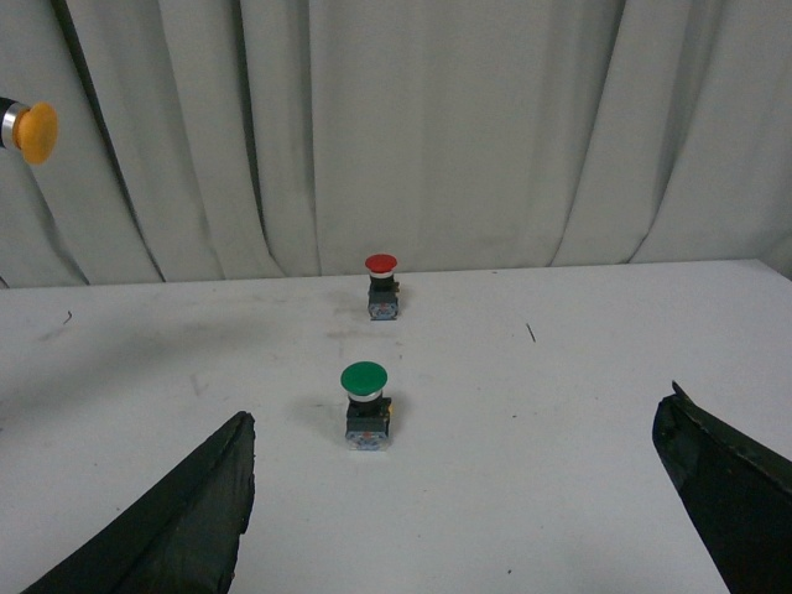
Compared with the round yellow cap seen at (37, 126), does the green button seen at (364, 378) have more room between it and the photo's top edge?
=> Yes
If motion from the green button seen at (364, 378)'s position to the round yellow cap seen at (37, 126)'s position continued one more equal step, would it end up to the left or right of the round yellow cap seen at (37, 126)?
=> Left
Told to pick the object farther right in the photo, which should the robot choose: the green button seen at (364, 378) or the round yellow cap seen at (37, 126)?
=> The green button
